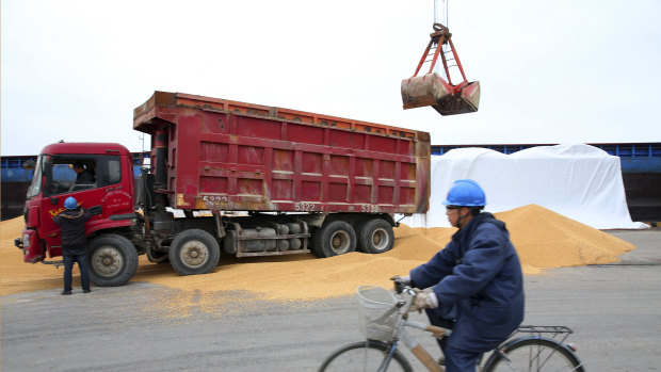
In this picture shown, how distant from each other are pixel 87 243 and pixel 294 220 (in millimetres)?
4221

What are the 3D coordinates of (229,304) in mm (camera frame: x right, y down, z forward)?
(-1402, 1647, 6234)

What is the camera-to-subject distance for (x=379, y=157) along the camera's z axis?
35.8 ft

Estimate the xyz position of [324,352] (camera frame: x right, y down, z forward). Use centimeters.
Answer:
(-6, 160, 432)

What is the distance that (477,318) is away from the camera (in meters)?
2.59

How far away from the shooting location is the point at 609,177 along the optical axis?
18.5 metres

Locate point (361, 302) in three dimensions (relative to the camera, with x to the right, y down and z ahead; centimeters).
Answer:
(18, 68, 263)

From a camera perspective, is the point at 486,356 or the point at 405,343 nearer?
the point at 405,343

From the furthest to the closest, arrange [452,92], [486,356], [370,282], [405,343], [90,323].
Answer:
[452,92] > [370,282] > [90,323] > [486,356] > [405,343]

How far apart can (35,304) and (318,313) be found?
4133 millimetres

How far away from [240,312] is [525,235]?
8.75m

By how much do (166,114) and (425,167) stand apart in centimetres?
681

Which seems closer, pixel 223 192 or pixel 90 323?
pixel 90 323

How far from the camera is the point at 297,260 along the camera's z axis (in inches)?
404

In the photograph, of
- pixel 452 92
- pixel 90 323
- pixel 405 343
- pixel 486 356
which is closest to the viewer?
pixel 405 343

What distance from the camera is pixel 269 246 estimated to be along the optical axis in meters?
9.55

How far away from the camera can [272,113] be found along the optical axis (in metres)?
9.35

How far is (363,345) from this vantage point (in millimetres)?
2779

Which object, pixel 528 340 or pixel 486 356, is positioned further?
pixel 486 356

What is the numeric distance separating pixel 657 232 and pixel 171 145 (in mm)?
17636

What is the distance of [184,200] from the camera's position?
839 cm

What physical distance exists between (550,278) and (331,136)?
529cm

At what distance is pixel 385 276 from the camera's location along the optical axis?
8.14 meters
